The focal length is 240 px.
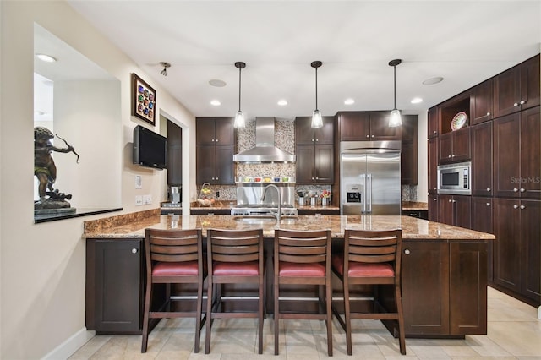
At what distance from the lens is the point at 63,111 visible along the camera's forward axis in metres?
2.37

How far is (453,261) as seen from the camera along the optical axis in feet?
6.35

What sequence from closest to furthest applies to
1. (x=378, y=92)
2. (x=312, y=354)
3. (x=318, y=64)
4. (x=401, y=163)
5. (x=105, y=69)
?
(x=312, y=354) → (x=105, y=69) → (x=318, y=64) → (x=378, y=92) → (x=401, y=163)

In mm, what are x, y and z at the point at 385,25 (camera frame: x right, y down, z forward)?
(942, -1259, 1985)

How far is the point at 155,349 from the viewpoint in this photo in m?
1.90

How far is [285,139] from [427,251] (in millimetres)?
3472

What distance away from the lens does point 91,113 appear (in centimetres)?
236

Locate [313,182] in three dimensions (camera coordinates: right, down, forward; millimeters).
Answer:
(827, 41, 4711)

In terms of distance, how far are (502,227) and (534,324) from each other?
1.01 metres

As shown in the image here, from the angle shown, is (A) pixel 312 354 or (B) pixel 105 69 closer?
(A) pixel 312 354

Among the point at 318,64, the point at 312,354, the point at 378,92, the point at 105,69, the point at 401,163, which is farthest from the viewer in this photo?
the point at 401,163

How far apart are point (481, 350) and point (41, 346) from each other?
3.17 m

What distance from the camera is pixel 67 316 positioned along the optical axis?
71.2 inches

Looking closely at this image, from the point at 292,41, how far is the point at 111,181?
216 cm

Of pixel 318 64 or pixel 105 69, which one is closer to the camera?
pixel 105 69

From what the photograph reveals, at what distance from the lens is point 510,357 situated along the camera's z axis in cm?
183

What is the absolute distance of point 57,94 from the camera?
2.37 metres

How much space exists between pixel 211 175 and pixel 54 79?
8.81ft

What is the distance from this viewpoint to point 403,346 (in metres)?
1.84

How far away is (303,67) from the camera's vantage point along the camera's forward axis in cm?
266

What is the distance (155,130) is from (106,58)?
3.05ft

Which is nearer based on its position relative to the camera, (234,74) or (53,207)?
(53,207)

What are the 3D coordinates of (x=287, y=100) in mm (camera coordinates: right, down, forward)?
(265, -1224, 3727)
